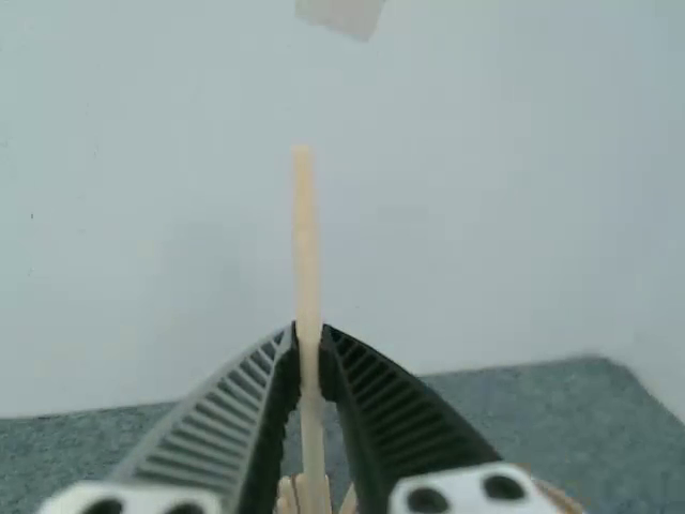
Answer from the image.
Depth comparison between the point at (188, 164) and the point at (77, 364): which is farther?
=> the point at (77, 364)
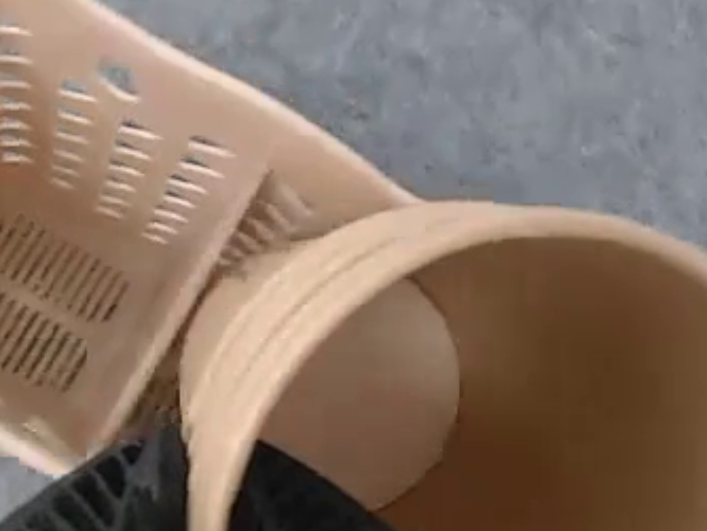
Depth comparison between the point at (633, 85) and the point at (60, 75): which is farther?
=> the point at (633, 85)
